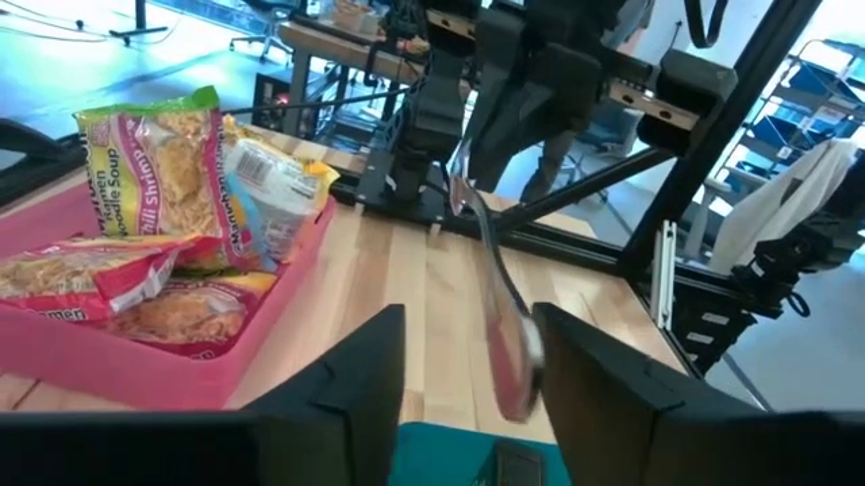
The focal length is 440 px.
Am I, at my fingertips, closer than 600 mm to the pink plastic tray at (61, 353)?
yes
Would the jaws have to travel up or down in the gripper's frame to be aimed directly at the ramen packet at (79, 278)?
down
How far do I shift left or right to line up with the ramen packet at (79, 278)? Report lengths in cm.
left 20.7 cm
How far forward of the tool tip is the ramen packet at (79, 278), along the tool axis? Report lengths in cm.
~12.1 cm
